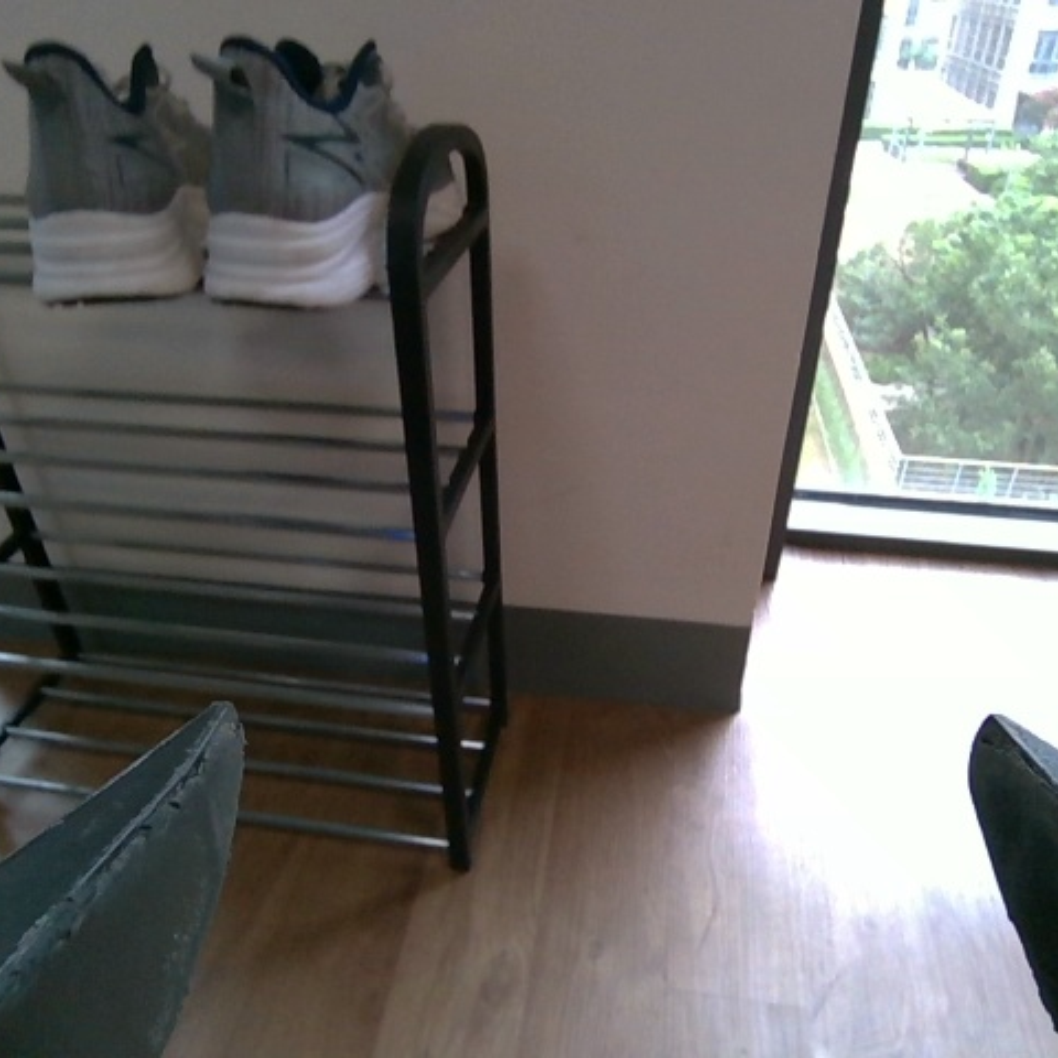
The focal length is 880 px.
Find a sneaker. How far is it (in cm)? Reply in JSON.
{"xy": [117, 208], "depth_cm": 47.2}
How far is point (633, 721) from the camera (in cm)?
89.9
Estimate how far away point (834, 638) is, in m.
1.014
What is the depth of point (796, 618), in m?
1.046
